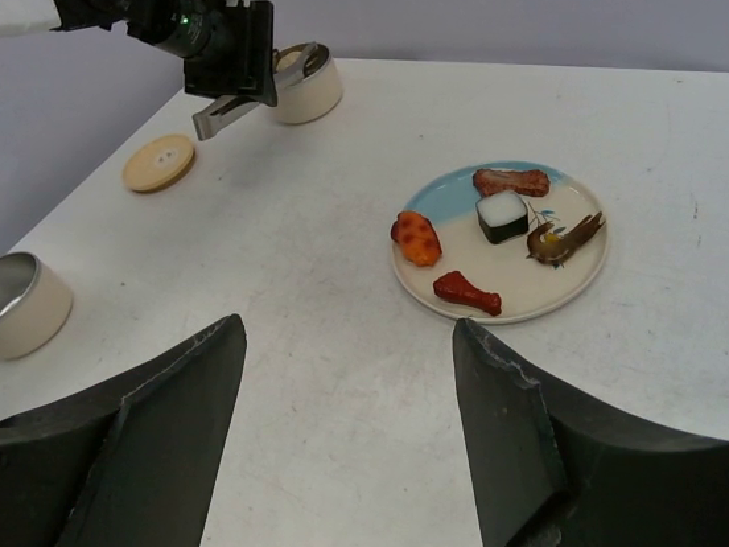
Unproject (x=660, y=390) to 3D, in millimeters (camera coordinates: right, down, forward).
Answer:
(222, 88, 383)

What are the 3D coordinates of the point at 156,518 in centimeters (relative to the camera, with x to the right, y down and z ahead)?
(-3.7, 4.3, 9.1)

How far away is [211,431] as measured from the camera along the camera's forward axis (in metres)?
0.12

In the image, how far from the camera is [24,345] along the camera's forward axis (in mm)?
582

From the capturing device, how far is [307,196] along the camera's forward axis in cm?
64.0

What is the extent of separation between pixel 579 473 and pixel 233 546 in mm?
404

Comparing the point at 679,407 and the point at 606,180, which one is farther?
the point at 606,180

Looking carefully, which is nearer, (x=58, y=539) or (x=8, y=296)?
(x=58, y=539)

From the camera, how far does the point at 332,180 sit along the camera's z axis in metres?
0.65

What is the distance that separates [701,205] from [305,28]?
647mm

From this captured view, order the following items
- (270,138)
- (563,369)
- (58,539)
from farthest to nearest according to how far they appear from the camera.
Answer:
(270,138) > (563,369) > (58,539)

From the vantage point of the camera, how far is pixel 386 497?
1.276 ft

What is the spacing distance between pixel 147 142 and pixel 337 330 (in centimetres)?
54.5

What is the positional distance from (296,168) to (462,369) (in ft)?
1.90

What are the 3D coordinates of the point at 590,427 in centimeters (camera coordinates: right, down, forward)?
(3.2, 2.2, 7.3)

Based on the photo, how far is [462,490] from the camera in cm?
37.7

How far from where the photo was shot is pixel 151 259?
64.5 centimetres

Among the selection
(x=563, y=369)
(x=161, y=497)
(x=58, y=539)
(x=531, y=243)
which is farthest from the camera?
(x=531, y=243)

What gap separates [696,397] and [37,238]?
82.3 cm

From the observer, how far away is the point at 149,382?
0.311ft

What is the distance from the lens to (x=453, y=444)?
0.40 metres

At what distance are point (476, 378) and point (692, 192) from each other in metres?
0.48

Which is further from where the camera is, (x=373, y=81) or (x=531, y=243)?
(x=373, y=81)
